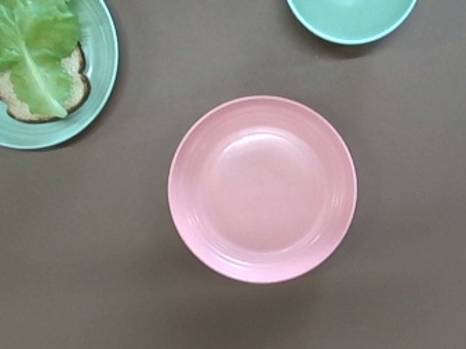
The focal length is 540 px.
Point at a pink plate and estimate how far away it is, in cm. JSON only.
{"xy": [262, 177], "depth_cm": 57.5}
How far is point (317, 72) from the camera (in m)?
0.570
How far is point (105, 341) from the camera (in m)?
0.608
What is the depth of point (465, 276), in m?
0.590
